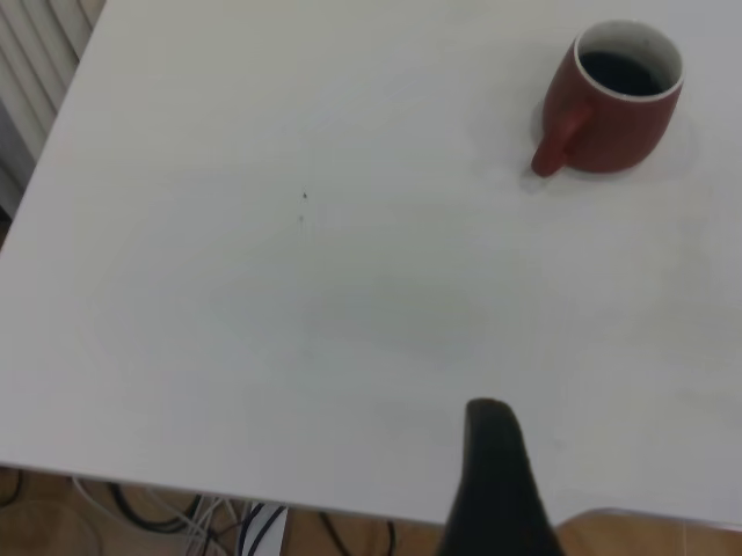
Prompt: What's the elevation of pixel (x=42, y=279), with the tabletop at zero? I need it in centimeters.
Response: 0.0 cm

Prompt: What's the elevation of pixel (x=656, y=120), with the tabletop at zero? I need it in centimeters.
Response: 6.1 cm

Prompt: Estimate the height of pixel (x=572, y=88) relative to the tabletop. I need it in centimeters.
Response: 7.0 cm

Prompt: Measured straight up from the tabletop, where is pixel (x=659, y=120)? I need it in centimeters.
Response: 5.9 cm

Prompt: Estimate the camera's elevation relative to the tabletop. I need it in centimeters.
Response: 47.6 cm

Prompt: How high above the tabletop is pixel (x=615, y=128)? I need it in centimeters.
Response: 5.8 cm

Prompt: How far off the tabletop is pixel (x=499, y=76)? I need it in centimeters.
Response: 0.0 cm

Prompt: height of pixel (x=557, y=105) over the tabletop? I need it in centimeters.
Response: 4.8 cm

